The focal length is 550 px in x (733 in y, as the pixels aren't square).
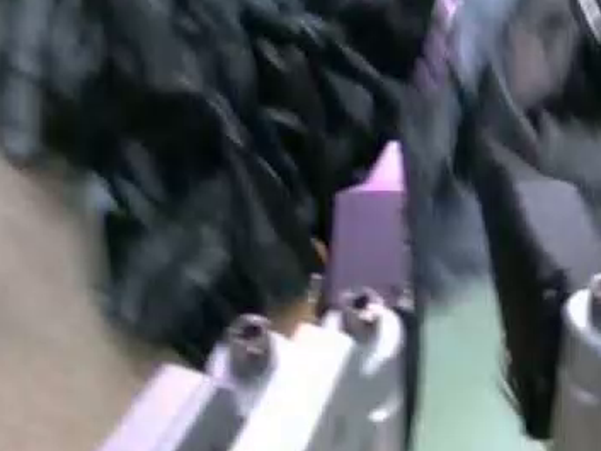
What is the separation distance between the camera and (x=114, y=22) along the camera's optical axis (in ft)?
2.074

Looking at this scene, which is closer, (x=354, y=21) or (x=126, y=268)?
(x=126, y=268)

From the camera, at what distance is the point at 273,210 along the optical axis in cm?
77.6

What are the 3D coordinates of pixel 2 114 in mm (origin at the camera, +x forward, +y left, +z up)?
(669, 331, 95)

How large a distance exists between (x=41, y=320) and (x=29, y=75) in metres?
0.212

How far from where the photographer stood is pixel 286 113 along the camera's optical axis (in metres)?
0.828

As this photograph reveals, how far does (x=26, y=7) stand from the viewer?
25.60 inches

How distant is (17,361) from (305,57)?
0.460m

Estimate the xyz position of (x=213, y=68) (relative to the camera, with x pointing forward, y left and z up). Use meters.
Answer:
(0.865, 0.130, 0.181)

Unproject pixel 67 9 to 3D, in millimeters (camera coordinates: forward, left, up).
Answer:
(642, 255, 181)

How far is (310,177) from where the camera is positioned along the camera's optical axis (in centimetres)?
83.0

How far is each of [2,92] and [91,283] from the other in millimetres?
196

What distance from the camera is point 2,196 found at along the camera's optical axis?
25.08 inches

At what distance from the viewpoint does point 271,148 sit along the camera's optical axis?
83.7cm

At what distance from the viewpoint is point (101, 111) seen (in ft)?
2.107

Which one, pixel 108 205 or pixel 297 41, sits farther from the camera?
pixel 297 41

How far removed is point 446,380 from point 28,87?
0.555 metres

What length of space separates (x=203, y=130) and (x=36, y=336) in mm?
228

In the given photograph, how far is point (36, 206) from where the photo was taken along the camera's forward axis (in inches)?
25.72

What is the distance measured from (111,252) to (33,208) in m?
0.112
